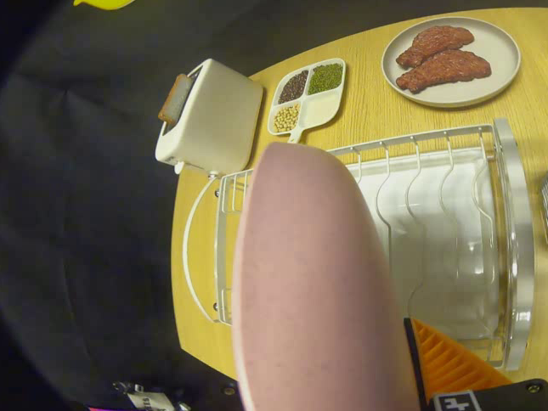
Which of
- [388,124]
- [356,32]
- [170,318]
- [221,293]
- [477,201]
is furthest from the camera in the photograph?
[170,318]

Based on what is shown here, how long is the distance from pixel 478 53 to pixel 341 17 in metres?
0.299

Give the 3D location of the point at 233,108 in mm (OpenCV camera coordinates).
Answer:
(-92, -208, 508)

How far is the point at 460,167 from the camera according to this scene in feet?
0.871

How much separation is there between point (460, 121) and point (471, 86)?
0.223ft

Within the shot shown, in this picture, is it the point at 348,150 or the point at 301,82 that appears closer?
the point at 348,150

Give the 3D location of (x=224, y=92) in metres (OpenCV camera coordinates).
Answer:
(-0.114, -0.242, 0.496)

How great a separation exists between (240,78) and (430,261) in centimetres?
52.0

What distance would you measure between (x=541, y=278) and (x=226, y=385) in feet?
0.978

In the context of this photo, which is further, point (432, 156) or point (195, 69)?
point (195, 69)

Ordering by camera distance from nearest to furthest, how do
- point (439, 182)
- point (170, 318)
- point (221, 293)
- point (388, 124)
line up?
1. point (439, 182)
2. point (388, 124)
3. point (221, 293)
4. point (170, 318)

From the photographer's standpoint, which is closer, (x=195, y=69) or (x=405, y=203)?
(x=405, y=203)

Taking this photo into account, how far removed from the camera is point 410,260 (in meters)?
0.284

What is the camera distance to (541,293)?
168 millimetres

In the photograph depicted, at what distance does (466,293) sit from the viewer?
228 millimetres

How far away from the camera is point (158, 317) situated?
836mm

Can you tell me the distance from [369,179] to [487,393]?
0.332 m

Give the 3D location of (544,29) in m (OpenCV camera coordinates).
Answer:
(0.371, -0.352, 0.191)

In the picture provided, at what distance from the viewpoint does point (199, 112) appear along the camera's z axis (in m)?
0.452

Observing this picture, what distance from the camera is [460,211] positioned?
10.06 inches

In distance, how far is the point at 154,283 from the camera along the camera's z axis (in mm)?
912

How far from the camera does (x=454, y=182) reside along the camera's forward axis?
267mm

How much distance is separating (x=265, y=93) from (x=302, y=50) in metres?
0.145
